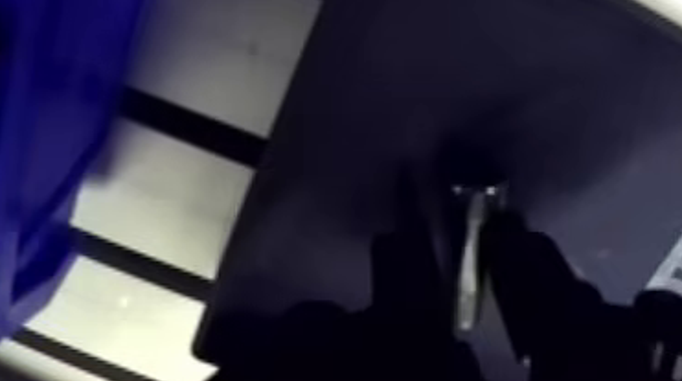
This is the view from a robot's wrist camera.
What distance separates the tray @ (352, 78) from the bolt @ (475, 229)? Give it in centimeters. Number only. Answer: 4.7
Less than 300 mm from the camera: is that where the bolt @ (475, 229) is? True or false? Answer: True.
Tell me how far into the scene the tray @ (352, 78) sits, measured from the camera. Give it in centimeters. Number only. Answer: 16.7
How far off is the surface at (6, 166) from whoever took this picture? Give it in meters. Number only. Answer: 0.107
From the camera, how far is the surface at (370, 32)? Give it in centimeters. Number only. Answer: 16.1
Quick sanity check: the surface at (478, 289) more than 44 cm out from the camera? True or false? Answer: False.
